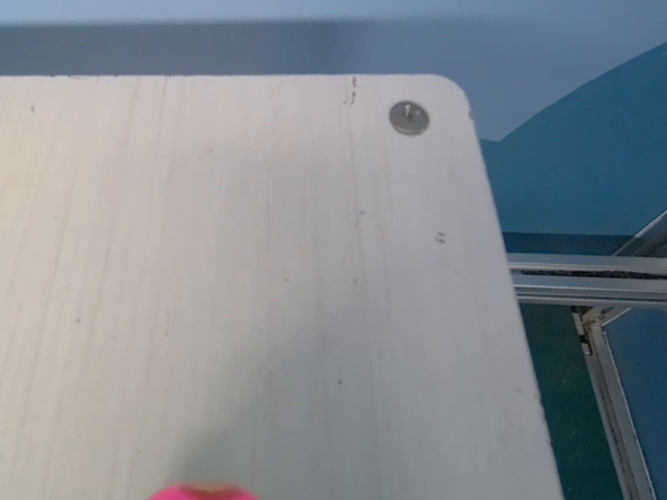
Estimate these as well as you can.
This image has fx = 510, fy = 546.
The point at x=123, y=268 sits 13 cm from the camera.
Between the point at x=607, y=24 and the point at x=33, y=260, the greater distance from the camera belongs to the point at x=607, y=24.
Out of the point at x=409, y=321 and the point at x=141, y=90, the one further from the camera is the point at x=141, y=90.
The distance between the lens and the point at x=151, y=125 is 16 cm.
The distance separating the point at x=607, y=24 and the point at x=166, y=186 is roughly 28 cm.
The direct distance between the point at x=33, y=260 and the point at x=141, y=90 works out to 7 cm.
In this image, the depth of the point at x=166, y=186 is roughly 15 cm.
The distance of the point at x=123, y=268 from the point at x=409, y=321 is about 8 cm.
